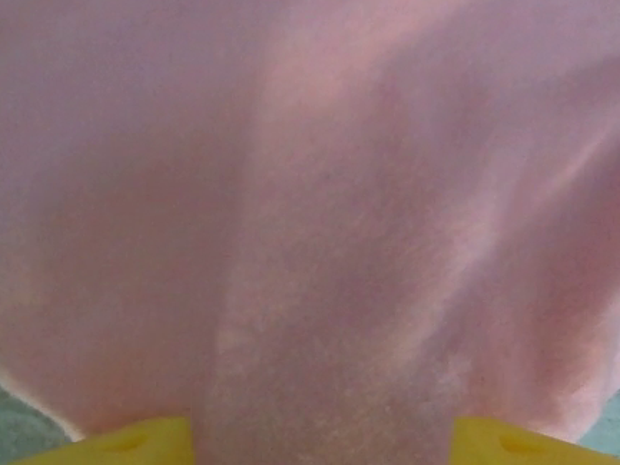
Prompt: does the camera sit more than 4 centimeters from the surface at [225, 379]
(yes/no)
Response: Yes

